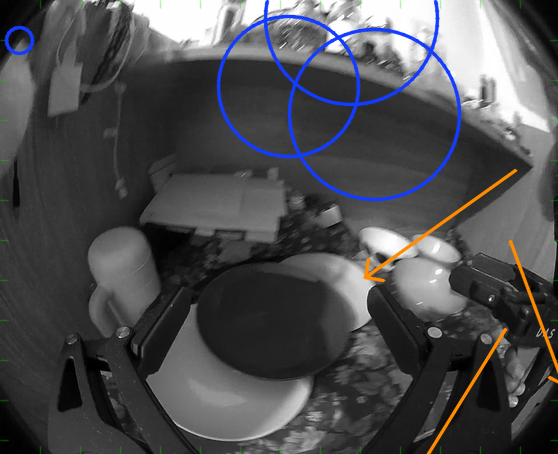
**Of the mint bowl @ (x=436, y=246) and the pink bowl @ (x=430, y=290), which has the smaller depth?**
The pink bowl is the nearer one.

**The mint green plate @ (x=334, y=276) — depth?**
Depth: 38 cm.

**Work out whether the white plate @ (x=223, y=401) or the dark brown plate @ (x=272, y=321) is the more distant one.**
It's the dark brown plate.

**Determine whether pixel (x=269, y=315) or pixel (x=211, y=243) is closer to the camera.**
Pixel (x=269, y=315) is nearer.

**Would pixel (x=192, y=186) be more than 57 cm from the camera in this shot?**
No

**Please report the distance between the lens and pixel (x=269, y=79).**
It's roughly 29 cm from the lens.

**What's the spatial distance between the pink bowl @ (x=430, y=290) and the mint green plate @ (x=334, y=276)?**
About 21 cm.

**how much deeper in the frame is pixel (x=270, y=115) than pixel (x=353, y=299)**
5 cm.

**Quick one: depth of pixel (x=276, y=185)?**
Its depth is about 36 cm.

